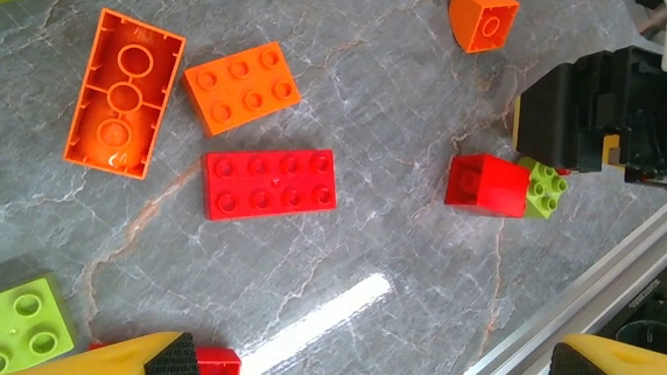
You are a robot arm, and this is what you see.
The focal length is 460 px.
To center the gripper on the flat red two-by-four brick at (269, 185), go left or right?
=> Left.
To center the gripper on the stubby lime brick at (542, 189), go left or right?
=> Right.
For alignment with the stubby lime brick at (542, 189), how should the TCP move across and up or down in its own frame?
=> Right: 11.3 cm, down: 6.5 cm.
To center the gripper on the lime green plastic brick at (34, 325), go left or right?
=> Left.
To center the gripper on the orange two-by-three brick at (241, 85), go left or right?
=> Left.
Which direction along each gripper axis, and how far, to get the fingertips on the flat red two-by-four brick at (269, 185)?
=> Left: 5.1 cm, down: 2.6 cm, forward: 13.2 cm.
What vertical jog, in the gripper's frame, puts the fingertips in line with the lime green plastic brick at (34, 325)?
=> Down: 5.5 cm.
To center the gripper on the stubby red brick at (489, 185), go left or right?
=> Right.
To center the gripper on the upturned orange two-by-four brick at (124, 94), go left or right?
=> Left.
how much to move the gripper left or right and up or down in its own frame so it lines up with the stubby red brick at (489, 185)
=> Right: 6.8 cm, down: 4.7 cm.
